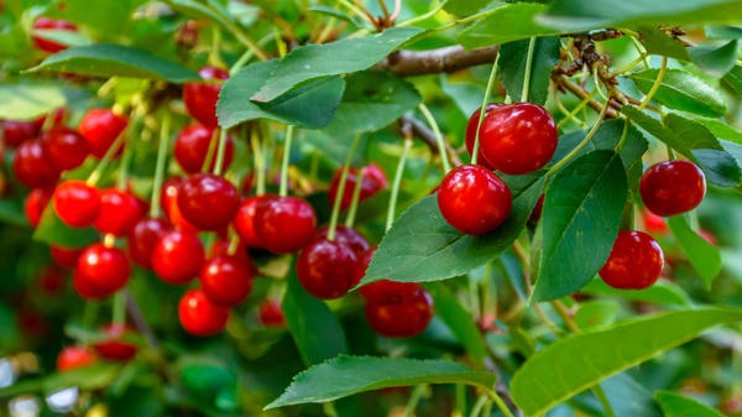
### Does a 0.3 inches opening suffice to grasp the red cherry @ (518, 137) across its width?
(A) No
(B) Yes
A

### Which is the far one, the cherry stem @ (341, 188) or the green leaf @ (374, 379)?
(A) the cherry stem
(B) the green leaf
A

